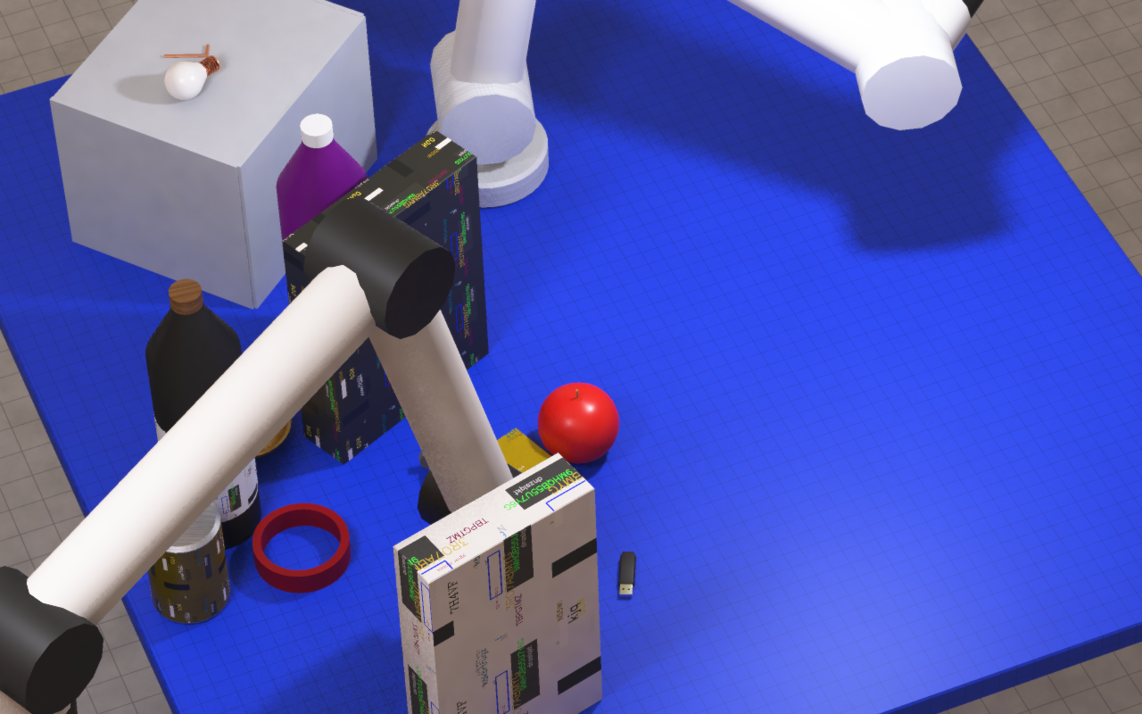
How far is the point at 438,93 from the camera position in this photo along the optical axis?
14.026 ft

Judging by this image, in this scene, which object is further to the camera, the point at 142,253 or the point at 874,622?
the point at 142,253

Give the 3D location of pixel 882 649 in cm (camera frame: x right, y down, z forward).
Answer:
(28.9, 27.1, 391.5)

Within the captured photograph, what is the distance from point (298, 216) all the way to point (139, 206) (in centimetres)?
27.4

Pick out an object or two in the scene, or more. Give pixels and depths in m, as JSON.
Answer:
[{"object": "bulb", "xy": [189, 77], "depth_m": 4.136}]

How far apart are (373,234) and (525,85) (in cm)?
82.1

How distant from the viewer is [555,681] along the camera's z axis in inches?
150.26

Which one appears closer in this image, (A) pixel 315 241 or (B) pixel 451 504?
(A) pixel 315 241

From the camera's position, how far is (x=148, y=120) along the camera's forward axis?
4144mm

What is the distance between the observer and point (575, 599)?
3757 millimetres

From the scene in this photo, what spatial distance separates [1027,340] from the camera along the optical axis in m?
4.179

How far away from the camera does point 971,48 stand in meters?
4.472

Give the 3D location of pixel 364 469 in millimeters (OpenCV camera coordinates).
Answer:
(-200, 108, 4087)

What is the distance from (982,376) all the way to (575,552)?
2.007 ft

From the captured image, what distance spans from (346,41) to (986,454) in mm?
761

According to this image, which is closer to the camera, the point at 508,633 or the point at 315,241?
the point at 315,241

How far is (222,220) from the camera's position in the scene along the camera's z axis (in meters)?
4.162

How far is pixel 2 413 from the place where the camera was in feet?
17.390
